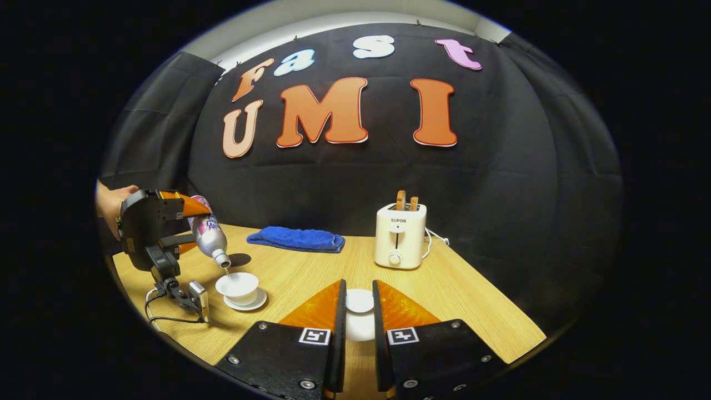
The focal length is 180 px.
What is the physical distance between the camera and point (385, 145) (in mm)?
542

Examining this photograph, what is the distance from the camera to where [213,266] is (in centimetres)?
33.9

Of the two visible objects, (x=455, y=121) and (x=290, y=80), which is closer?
(x=455, y=121)

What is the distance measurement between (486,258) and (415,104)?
26.14 inches

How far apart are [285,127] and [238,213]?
529 mm

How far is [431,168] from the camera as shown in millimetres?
524

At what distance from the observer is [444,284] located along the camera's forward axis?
0.30 metres

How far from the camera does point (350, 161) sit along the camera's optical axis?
1.928 feet

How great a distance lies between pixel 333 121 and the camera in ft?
1.83

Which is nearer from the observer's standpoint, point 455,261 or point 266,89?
point 455,261

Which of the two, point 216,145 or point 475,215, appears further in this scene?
point 216,145

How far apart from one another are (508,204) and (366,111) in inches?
24.18

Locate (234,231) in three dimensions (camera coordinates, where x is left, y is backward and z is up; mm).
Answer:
(584, -685, -144)

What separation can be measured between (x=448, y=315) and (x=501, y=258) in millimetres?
481

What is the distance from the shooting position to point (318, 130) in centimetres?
58.1

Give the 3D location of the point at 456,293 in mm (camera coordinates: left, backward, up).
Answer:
(-190, -261, -192)

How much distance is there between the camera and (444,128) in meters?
0.47

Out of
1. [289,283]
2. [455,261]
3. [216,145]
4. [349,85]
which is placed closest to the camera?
[289,283]

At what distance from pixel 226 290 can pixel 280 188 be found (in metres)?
0.54

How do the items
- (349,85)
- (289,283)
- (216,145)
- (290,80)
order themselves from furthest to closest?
(216,145) > (290,80) > (349,85) > (289,283)

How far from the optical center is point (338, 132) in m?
0.57

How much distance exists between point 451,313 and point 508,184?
51.0cm

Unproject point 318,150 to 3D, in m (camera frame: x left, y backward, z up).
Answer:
(0.142, -0.604, 0.223)
